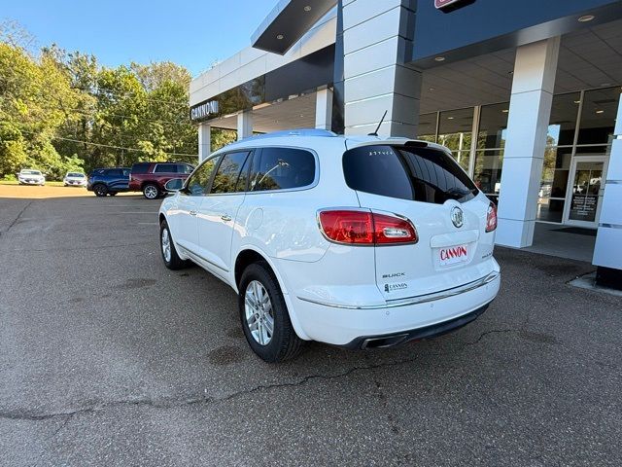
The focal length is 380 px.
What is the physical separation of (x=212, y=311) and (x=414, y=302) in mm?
2471

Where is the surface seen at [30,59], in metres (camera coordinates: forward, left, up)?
(36.66, 27.19, 16.82)

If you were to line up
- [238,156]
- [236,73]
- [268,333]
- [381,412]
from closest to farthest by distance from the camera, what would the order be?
[381,412] → [268,333] → [238,156] → [236,73]

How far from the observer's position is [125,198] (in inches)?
814

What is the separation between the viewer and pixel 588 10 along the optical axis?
18.4 ft

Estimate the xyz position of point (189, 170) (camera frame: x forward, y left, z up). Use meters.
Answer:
(20.73, 6.69, 3.44)

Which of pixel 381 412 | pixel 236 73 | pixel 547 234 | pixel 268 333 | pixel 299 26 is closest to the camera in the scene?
pixel 381 412

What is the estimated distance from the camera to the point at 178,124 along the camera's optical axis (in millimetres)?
48812

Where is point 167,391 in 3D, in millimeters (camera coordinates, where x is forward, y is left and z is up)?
(2664, 1010, -1113)

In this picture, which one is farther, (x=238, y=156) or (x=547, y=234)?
(x=547, y=234)

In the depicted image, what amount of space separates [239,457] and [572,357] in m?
2.89

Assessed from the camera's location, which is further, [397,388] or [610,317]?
[610,317]

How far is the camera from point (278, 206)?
9.16 feet

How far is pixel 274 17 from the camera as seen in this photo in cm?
1162

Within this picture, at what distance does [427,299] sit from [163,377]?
2.01 m

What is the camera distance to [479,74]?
981cm

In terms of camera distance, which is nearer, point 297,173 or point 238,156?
point 297,173

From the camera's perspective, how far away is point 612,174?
494cm

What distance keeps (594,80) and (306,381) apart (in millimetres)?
11709

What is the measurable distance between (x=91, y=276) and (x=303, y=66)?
377 inches

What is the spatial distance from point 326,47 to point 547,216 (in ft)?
30.8

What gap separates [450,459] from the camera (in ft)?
6.82

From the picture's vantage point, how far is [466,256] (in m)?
2.79
